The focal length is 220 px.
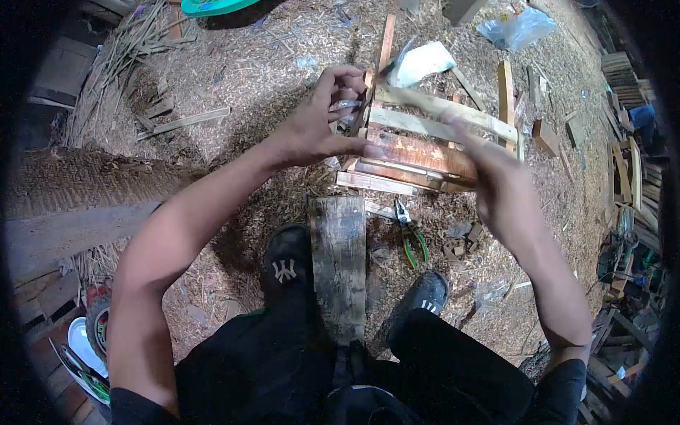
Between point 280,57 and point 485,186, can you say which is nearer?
point 485,186

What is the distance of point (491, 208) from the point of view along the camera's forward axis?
178 millimetres

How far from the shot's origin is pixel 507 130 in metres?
0.24

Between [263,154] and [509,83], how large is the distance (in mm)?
401

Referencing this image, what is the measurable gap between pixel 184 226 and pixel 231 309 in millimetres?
463

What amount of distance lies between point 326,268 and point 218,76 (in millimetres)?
548

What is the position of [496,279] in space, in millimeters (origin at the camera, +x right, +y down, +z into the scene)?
(474, 199, 516)

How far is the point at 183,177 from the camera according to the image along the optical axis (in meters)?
0.29

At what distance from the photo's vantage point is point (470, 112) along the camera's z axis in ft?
0.78

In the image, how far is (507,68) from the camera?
23.3 cm

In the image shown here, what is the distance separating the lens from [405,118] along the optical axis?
241mm

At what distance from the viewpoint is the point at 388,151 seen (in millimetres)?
244

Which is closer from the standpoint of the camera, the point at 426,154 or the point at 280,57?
the point at 426,154

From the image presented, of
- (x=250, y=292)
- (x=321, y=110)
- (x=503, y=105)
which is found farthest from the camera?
(x=250, y=292)

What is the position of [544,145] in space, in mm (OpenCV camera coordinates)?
(667, -228, 454)

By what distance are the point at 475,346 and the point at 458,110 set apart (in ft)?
1.22

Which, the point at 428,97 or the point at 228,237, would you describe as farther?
the point at 228,237

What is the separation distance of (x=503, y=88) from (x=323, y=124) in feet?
1.03

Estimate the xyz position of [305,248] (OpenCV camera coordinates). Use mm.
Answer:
(-78, 81, 481)

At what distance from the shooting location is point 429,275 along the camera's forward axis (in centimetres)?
50.9

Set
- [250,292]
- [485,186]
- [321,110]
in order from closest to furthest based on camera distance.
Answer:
1. [485,186]
2. [321,110]
3. [250,292]

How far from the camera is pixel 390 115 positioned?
242mm

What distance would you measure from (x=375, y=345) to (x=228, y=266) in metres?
0.46
